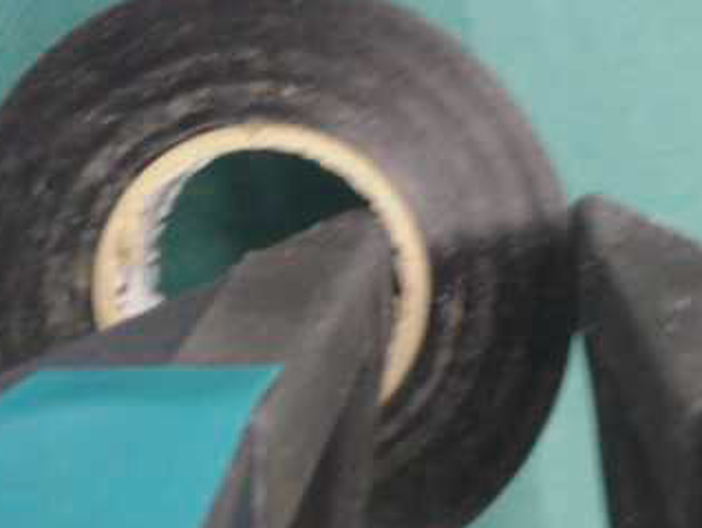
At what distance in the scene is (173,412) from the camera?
3.88 inches

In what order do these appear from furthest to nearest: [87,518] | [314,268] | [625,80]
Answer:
[625,80], [314,268], [87,518]

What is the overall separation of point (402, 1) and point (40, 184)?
2.13 inches

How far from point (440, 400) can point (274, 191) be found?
41 mm

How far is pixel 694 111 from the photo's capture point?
0.575 feet

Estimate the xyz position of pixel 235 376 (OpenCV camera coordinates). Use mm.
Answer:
(-8, 8, 103)

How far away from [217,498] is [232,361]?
25 millimetres

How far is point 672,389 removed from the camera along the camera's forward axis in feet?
0.347

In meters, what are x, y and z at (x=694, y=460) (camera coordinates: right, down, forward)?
(0.024, 0.014, 0.098)

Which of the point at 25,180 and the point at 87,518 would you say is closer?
the point at 87,518

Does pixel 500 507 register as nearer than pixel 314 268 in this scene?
No

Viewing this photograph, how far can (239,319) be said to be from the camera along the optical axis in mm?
120

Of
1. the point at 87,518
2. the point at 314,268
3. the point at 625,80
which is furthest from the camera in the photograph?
the point at 625,80

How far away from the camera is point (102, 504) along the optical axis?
91 millimetres

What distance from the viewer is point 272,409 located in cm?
9.8

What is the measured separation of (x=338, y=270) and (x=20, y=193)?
3.6 centimetres

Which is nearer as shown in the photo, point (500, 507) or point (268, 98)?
point (268, 98)

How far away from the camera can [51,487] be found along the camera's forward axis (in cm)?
9.2

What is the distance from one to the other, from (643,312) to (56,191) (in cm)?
6.2

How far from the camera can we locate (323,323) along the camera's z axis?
12.0 cm

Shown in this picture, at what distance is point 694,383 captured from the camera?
0.105 metres

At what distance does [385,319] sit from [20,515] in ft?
0.185

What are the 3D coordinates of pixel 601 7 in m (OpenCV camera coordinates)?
(0.032, -0.032, 0.174)
